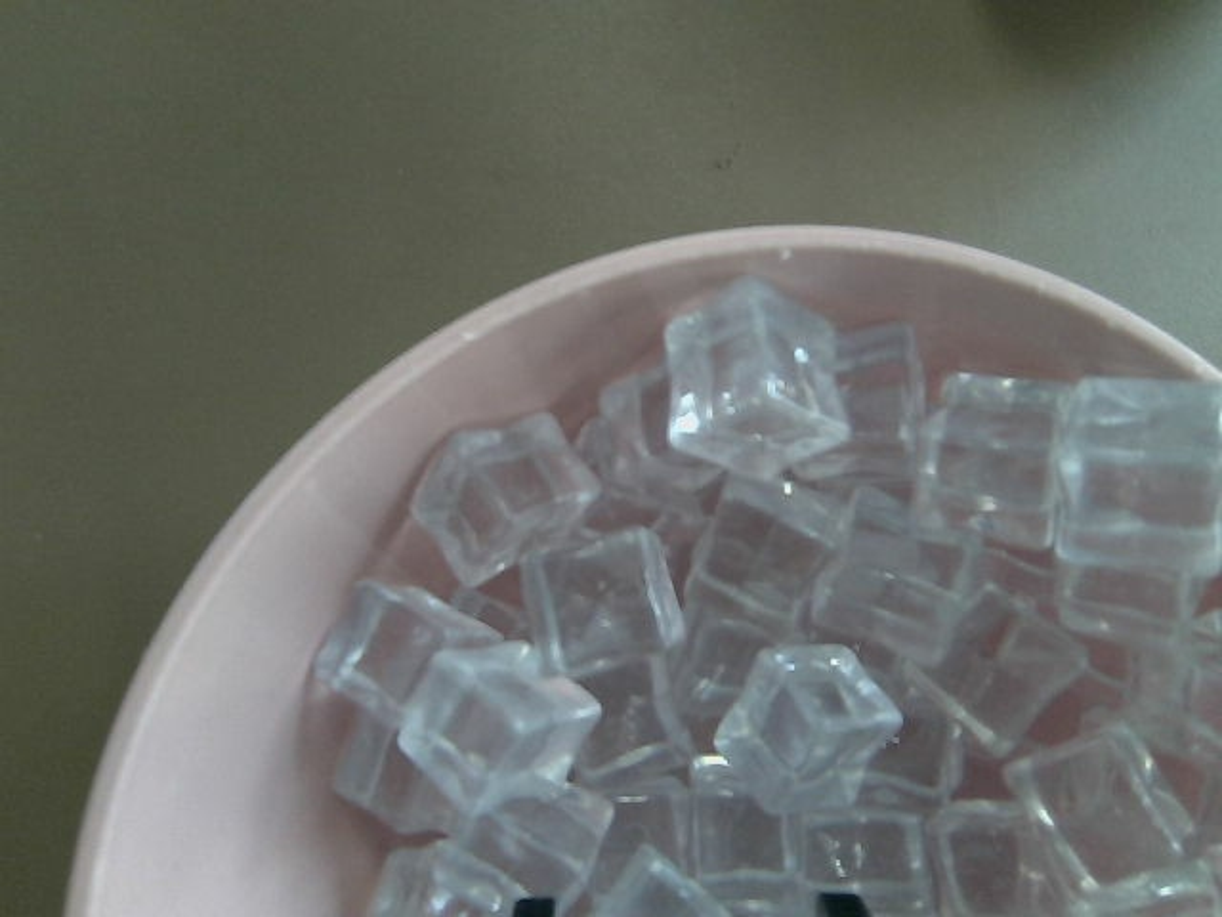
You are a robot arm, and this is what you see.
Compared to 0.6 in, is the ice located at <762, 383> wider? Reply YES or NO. YES.
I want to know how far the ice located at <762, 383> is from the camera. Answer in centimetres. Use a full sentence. The range from the camera to the ice located at <762, 383> is 13.3 cm.
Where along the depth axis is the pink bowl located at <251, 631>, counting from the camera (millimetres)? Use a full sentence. The pink bowl located at <251, 631> lies at roughly 131 mm from the camera.
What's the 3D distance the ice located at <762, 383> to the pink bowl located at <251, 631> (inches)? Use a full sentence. The distance of the ice located at <762, 383> from the pink bowl located at <251, 631> is about 3.3 in.
